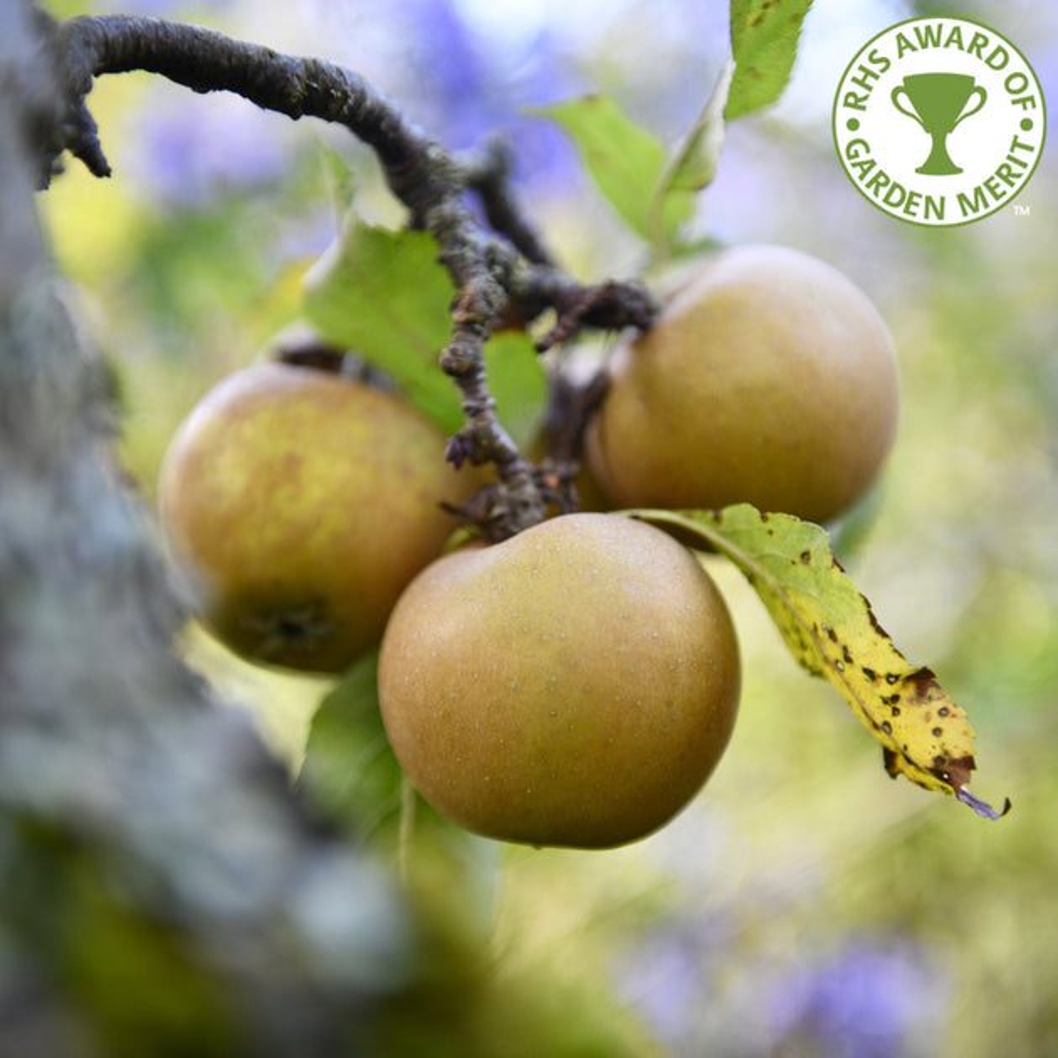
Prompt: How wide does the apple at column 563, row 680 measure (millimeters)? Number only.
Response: 67

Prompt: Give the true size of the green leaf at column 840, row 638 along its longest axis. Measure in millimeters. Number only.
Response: 77

